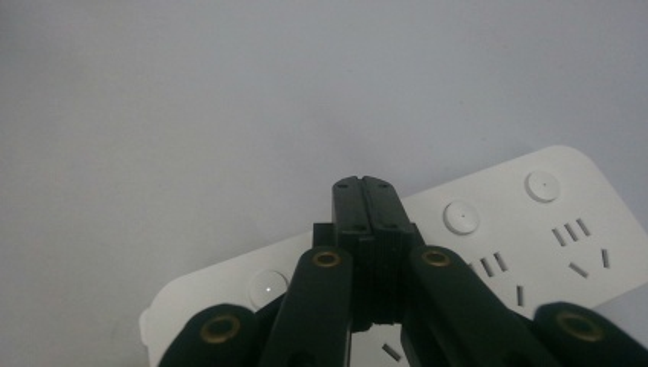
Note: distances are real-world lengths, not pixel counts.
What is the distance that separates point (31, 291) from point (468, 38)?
0.29 metres

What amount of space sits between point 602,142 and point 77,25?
340mm

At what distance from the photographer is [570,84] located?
21.5 cm

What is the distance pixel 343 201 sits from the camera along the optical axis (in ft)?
0.29

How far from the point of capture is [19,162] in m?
0.18

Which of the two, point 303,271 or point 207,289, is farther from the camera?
point 207,289

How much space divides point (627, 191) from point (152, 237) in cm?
25.9

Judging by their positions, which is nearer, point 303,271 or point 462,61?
point 303,271

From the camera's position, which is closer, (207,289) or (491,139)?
(207,289)

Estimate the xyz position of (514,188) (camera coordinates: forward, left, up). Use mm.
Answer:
(149, -86, -3)

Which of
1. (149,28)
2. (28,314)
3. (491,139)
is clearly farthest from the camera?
(149,28)

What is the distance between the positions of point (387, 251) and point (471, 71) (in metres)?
0.19

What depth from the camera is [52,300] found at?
0.15 m

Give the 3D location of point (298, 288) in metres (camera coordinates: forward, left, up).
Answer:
(0.061, 0.005, -0.019)

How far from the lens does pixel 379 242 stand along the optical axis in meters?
0.07

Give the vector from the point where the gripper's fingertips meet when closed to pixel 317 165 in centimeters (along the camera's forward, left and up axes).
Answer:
(7.1, 1.2, 1.6)

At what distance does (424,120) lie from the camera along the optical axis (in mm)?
199

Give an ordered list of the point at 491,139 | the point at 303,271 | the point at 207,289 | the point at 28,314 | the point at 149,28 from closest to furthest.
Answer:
the point at 303,271
the point at 207,289
the point at 28,314
the point at 491,139
the point at 149,28

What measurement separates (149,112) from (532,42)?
25.6cm

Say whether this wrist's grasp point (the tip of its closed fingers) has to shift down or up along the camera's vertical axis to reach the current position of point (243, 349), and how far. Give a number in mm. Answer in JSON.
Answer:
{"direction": "down", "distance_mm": 19}

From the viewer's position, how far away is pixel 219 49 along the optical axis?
0.21 m

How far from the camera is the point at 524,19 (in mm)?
237

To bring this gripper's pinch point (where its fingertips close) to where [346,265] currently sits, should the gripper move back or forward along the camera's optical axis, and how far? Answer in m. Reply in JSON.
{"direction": "back", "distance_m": 0.045}

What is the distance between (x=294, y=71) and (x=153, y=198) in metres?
0.11

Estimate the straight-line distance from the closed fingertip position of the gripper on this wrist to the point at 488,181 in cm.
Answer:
7.6

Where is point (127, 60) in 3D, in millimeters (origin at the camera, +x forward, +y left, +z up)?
(207, 123, 77)

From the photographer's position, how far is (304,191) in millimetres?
177
